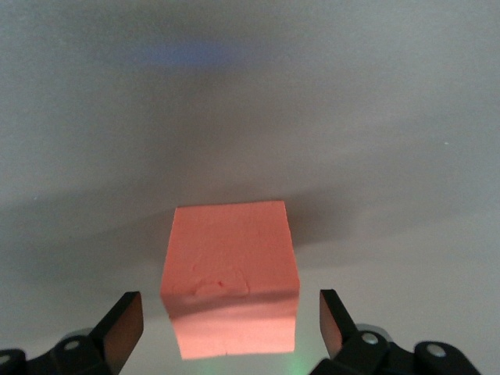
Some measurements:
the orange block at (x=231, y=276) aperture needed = 2.4 inches
